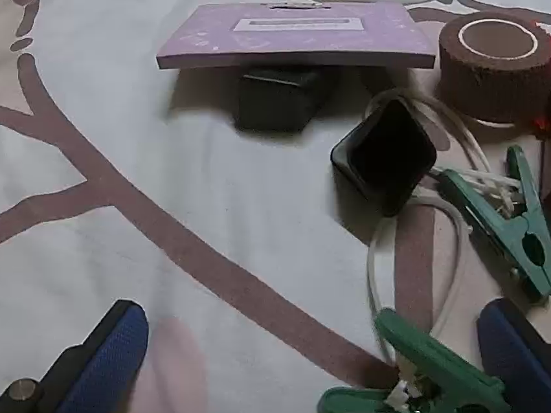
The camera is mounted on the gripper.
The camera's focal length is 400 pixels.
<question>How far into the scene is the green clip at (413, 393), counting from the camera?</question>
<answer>85 mm</answer>
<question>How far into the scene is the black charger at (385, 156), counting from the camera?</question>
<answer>105 mm</answer>
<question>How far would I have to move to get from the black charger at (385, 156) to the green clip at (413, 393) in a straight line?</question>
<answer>62 mm</answer>
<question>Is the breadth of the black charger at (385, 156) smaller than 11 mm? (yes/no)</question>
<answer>no</answer>
